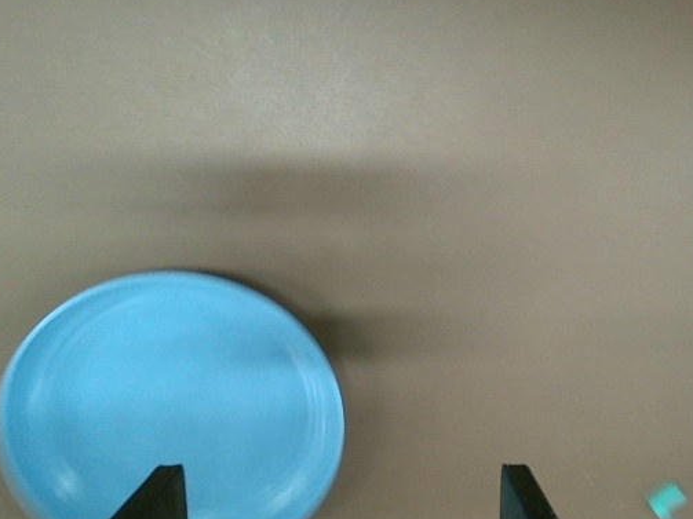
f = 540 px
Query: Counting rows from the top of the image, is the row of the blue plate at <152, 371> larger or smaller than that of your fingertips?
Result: smaller
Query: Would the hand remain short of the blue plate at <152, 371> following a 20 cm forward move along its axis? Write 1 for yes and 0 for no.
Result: 0
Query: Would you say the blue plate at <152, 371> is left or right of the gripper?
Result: left
